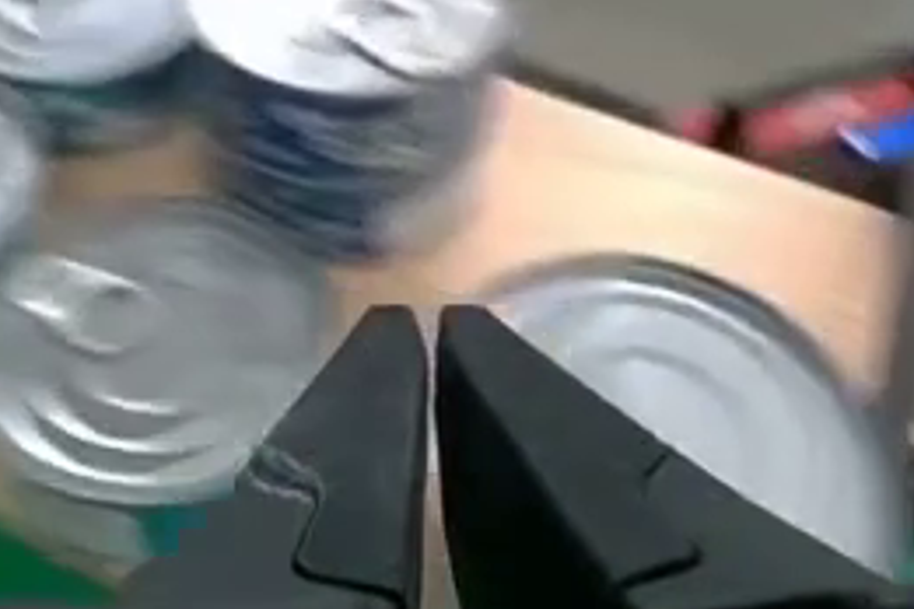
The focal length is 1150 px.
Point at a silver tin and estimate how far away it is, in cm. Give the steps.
Pixel: (684, 351)
Endpoints: (561, 263), (910, 510)
Size in the image = sqrt((910 - 561)**2 + (510 - 263)**2) = 428 px
True size ~ 7.9 cm
Distance = focal length * true size / size in the image = 1150 * 7.9 / 428 = 21.2 cm
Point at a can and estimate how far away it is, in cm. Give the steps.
Pixel: (351, 5)
Endpoints: (206, 100), (497, 59)
Size in the image = sqrt((497 - 206)**2 + (100 - 59)**2) = 294 px
True size ~ 7.3 cm
Distance = focal length * true size / size in the image = 1150 * 7.3 / 294 = 28.6 cm
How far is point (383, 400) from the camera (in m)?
0.083
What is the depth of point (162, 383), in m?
0.246
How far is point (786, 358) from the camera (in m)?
0.225
